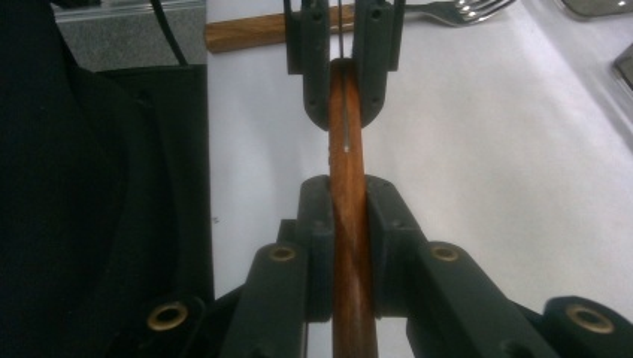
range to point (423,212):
6.0 in.
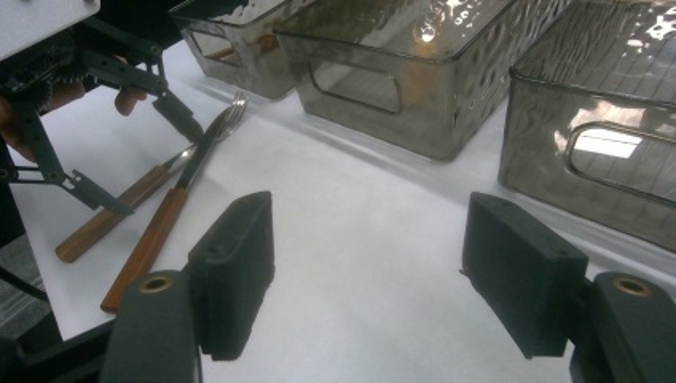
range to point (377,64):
8.4 in.
